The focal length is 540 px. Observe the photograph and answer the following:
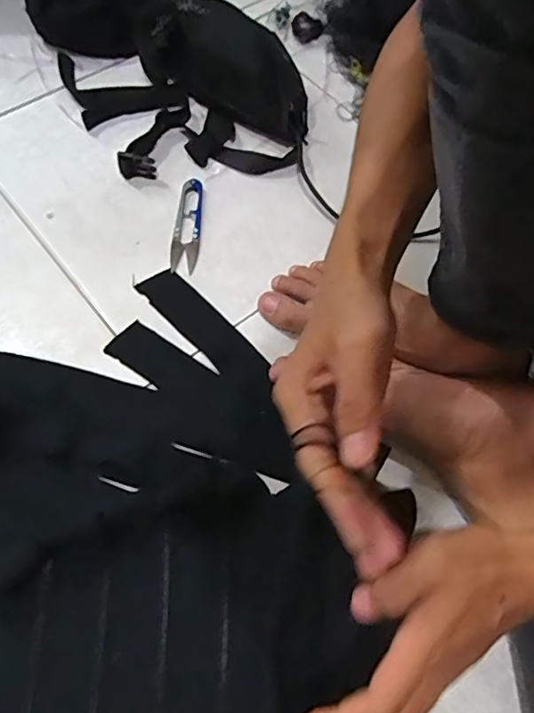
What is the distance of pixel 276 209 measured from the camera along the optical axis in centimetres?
59.9

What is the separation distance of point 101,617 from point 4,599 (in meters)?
0.073

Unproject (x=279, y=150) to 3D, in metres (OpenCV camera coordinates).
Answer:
(0.015, -0.243, 0.638)

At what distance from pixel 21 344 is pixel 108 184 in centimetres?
20.8

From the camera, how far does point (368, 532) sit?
0.884 feet

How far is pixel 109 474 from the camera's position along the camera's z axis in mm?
448

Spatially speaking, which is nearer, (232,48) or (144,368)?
(144,368)

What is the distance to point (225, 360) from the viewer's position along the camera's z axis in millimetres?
512

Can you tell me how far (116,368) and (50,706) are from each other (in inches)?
10.29

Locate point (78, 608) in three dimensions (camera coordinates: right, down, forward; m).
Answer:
(-0.140, 0.187, 0.403)

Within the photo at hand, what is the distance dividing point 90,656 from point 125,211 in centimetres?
41.8

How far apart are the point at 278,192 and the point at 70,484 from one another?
14.85 inches

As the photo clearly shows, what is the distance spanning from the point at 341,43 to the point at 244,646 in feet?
2.322

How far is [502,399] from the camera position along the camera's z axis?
43.5 centimetres

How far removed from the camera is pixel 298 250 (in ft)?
1.880

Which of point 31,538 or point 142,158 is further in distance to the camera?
point 142,158

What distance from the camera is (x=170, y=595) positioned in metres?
0.406

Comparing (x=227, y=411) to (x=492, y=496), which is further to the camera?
(x=227, y=411)

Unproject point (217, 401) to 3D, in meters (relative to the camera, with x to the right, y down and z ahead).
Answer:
(-0.045, 0.040, 0.492)

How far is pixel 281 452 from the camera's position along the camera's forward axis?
1.496 feet

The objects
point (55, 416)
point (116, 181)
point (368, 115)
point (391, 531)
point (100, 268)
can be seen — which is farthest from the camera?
point (116, 181)

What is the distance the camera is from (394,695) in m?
0.289

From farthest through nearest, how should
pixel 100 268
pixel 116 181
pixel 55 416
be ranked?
pixel 116 181 → pixel 100 268 → pixel 55 416
